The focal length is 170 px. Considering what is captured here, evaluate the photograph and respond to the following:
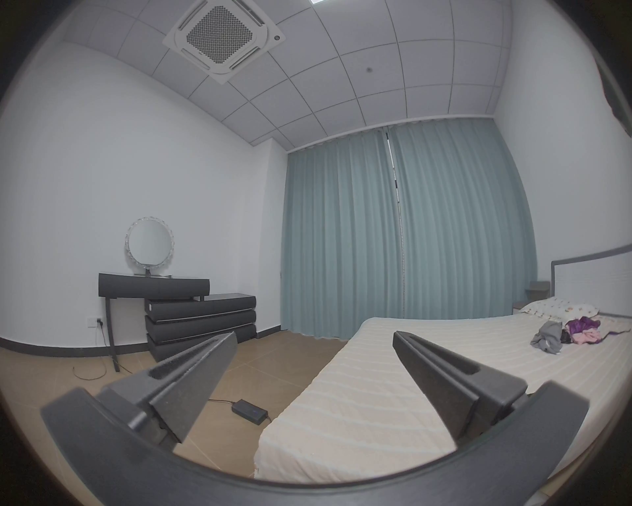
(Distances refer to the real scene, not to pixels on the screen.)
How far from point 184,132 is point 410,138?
113.35 inches

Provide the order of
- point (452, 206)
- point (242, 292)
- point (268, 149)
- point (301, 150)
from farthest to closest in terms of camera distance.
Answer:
point (301, 150), point (268, 149), point (242, 292), point (452, 206)

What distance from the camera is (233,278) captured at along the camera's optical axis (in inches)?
85.06

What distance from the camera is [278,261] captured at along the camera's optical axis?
2458 mm

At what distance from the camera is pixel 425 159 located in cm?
174.3

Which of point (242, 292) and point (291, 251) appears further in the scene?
point (291, 251)

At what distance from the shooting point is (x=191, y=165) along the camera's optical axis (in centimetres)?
161.2

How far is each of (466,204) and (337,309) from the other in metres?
1.99

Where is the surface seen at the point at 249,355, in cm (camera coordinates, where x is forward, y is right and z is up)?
(148.6, -66.1, -102.2)

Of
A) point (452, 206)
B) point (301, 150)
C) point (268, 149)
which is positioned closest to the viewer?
point (452, 206)

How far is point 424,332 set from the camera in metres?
1.01

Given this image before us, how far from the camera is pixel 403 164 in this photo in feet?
6.11

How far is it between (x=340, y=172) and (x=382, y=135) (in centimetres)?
83.3

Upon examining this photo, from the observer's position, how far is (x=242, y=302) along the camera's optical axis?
1.87 meters

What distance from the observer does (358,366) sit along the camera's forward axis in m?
0.66

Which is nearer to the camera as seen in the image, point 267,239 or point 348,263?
point 348,263

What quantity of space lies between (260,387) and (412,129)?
3309mm

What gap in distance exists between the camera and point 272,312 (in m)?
2.27

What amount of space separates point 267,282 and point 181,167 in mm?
1784

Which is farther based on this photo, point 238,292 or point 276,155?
point 276,155

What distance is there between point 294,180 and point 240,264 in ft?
5.05

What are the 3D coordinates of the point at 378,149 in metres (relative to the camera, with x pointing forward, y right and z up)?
(2.032, 0.849, 1.427)

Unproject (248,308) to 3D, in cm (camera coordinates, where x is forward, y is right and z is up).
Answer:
(193.8, -81.9, -66.6)
